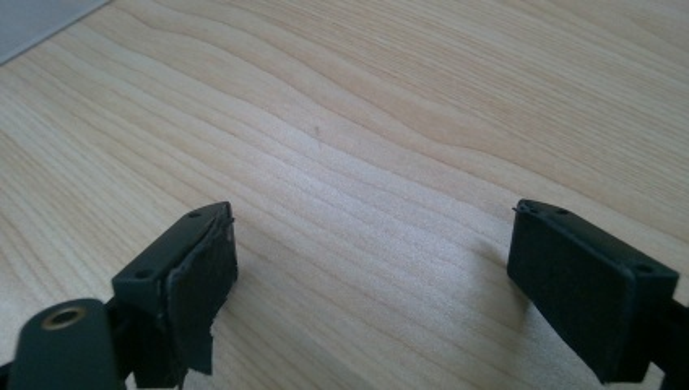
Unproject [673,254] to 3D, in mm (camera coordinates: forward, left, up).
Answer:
(108, -101, -18)

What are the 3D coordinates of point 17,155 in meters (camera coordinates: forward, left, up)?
(0.124, 0.115, 0.014)

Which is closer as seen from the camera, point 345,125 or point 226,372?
point 226,372

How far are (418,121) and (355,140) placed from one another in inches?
1.00

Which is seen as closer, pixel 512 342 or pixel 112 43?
pixel 512 342

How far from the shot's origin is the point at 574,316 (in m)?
0.070

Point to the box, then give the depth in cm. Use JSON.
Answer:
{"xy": [38, 25], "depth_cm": 15.5}

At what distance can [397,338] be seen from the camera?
9.6 centimetres

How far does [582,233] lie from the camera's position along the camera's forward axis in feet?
0.227

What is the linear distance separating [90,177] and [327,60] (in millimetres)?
97

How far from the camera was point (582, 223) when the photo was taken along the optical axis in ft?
0.243

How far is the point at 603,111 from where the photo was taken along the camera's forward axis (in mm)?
134

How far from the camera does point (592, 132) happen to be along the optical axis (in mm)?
129

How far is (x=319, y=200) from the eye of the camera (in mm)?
116

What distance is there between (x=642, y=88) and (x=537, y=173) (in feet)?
0.214

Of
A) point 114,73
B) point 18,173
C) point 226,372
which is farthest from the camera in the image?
point 114,73

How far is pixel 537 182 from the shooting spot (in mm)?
119

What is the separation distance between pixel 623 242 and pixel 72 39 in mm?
205
